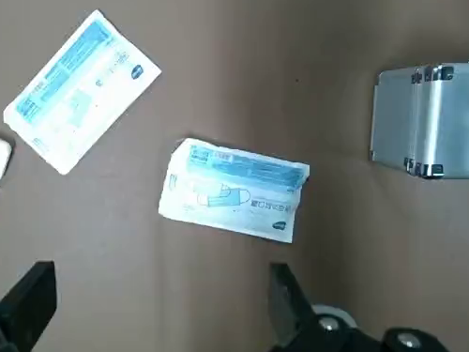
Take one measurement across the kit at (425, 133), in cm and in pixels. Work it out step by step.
Actual size ~ 15.4 cm
Opposite edges: (425, 66), (425, 177)
Apparent size = 177 - 66 = 111 px
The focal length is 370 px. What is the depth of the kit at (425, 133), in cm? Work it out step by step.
Distance from the camera = focal length * actual size / apparent size = 370 * 15.4 / 111 = 51.3 cm
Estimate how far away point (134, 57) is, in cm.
60.9
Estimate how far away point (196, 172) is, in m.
0.628
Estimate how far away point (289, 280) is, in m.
0.123
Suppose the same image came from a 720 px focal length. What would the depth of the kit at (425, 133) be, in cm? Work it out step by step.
Distance from the camera = focal length * actual size / apparent size = 720 * 15.4 / 111 = 99.9 cm
